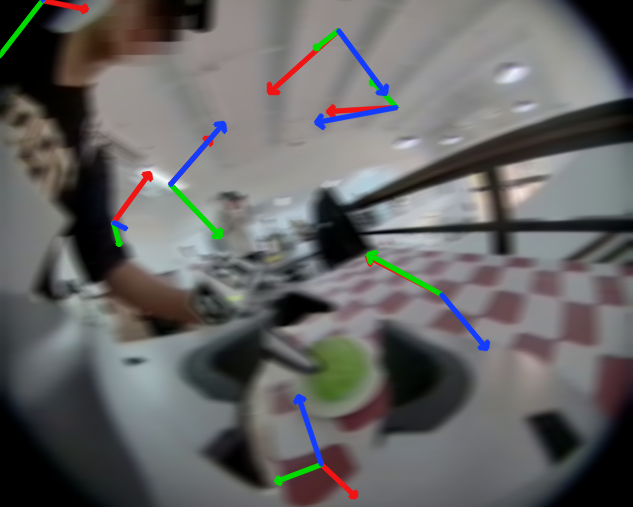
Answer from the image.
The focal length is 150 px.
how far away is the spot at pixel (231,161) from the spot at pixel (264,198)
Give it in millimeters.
1402 millimetres
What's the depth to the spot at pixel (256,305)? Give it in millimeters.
197 millimetres
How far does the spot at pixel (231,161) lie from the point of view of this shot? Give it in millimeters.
3369 millimetres
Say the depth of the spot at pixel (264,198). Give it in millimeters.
4357 millimetres
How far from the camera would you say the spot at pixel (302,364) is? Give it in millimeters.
145 millimetres
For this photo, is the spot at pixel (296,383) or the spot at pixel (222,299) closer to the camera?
The spot at pixel (222,299)
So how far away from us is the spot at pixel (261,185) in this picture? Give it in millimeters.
4211 millimetres
